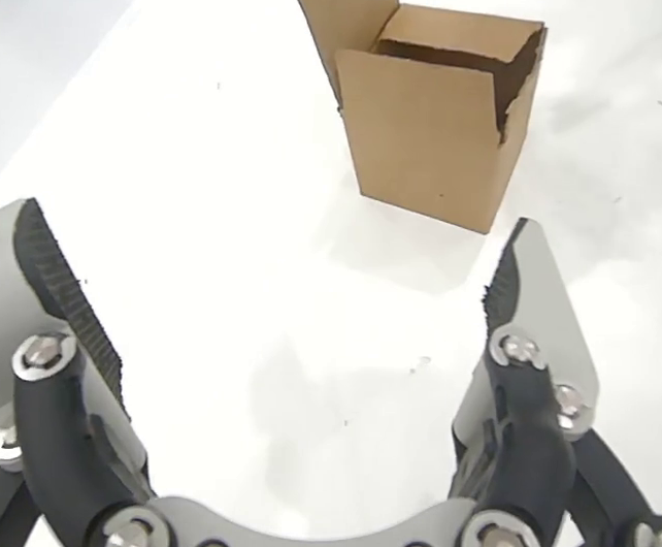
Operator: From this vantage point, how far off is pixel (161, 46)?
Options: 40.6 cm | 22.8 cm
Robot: 40.6 cm
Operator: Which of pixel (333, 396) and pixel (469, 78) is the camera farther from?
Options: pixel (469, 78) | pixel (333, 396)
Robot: pixel (333, 396)
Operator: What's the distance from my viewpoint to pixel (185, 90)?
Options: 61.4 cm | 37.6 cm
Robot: 37.6 cm
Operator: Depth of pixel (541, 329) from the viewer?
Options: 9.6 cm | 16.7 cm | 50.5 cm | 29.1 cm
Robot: 9.6 cm
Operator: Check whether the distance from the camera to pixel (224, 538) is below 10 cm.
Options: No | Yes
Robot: Yes
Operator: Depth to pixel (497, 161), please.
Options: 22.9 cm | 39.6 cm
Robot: 22.9 cm
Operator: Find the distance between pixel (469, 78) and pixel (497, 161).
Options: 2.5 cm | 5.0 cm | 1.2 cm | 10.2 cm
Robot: 5.0 cm
